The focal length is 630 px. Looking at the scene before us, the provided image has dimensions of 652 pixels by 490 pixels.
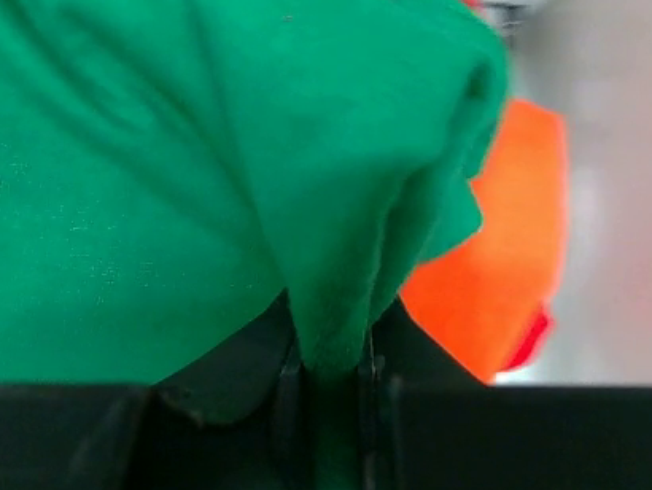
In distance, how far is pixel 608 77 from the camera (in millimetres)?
234

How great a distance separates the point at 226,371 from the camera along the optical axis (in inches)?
3.43

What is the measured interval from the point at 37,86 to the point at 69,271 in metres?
0.05

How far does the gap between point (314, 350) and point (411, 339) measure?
0.051 feet

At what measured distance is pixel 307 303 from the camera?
0.12 m

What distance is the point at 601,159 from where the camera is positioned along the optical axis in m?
0.24

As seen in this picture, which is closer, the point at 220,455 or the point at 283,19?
the point at 220,455

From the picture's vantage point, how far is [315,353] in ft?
0.32

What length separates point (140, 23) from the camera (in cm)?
17.3

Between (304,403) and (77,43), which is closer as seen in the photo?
(304,403)

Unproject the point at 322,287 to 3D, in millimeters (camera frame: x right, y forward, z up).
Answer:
(-1, 117, -8)

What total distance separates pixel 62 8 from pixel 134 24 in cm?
2.1

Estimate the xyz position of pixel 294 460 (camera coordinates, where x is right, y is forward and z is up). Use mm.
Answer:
(-4, 80, -27)

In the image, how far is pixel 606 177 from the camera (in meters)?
0.24

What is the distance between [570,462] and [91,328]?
0.522 ft

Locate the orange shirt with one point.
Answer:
(512, 223)

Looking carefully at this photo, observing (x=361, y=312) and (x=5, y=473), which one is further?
(x=361, y=312)

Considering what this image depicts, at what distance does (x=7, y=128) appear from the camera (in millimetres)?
181
